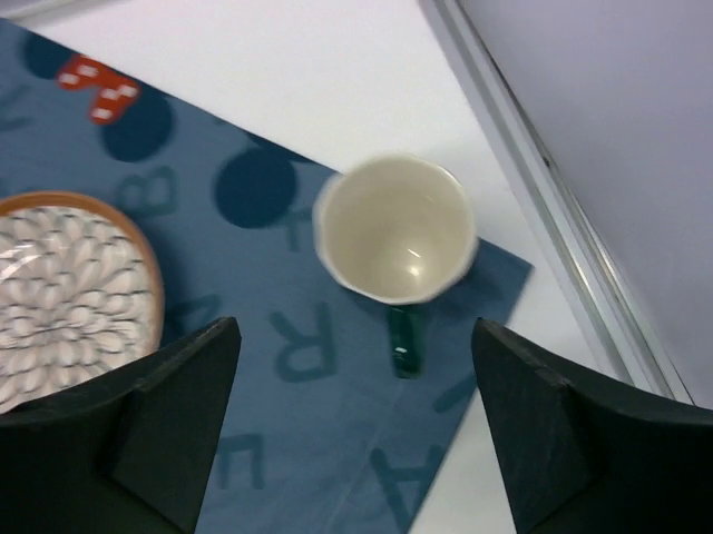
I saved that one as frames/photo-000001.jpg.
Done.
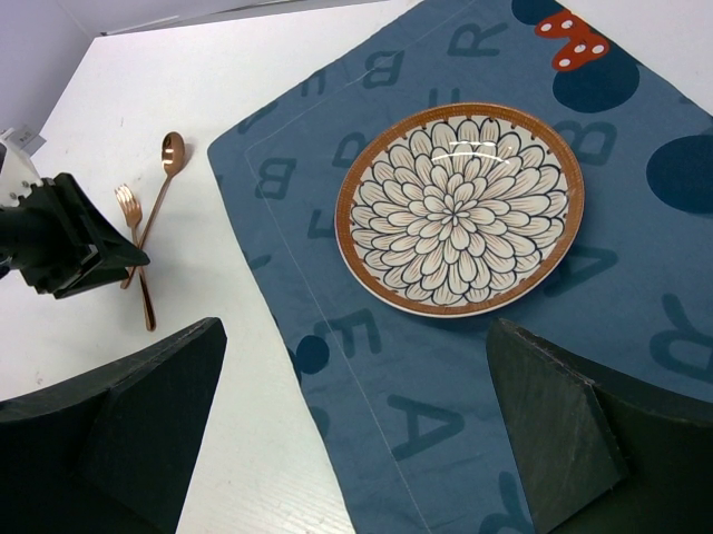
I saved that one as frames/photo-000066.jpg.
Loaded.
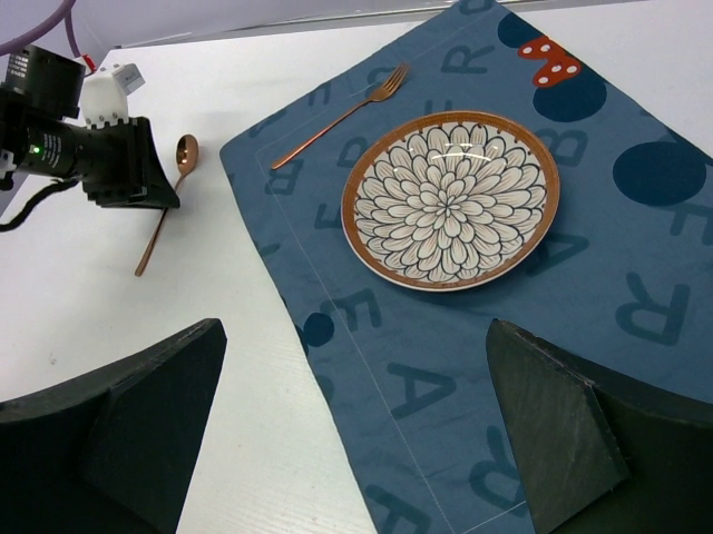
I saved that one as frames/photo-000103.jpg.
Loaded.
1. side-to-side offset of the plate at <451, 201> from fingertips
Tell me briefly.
9.8 centimetres to the right, roughly.
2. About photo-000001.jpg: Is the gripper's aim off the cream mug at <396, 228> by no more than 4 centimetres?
no
